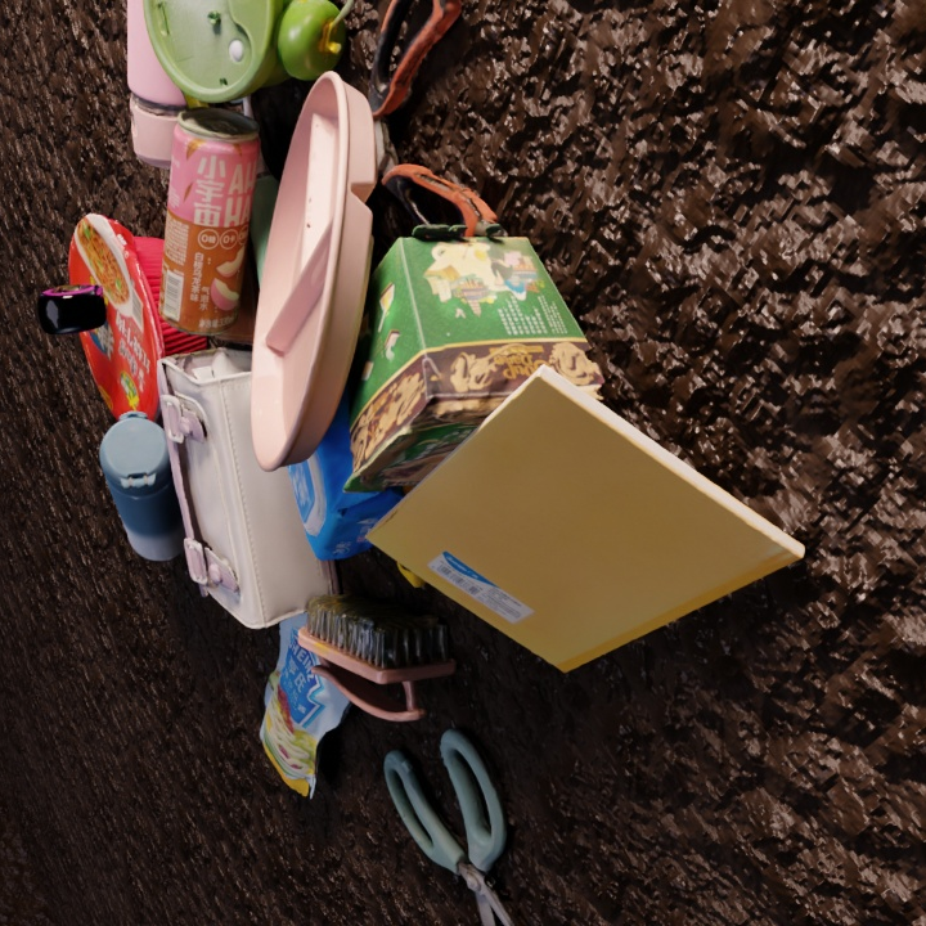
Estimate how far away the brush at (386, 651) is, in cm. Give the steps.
Edge pixels: (297, 644), (449, 644)
Physical size parallel to the image plane ≈ 10.8 cm
Size in pixels = 449 − 297 = 152 px
Focal length ≈ 1180 px
Distance from the camera = focal length × physical size / size in pixels = 1180 × 10.8 / 152 = 83.8 cm
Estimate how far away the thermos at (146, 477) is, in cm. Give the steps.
Edge pixels: (125, 413), (154, 561)
Physical size parallel to the image plane ≈ 13.4 cm
Size in pixels = √((154 − 125)² + (561 − 413)²) = 151 px
Distance from the camera = focal length × physical size / size in pixels = 1180 × 13.4 / 151 = 104.7 cm
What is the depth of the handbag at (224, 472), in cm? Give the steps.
Edge pixels: (171, 355), (275, 624)
Physical size parallel to the image plane ≈ 22.7 cm
Size in pixels = √((275 − 171)² + (624 − 355)²) = 288 px
Distance from the camera = focal length × physical size / size in pixels = 1180 × 22.7 / 288 = 93.0 cm
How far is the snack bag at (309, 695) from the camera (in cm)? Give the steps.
Edge pixels: (306, 615), (273, 767)
Physical size parallel to the image plane ≈ 13.0 cm
Size in pixels = √((306 − 273)² + (767 − 615)²) = 156 px
Distance from the camera = focal length × physical size / size in pixels = 1180 × 13.0 / 156 = 98.3 cm
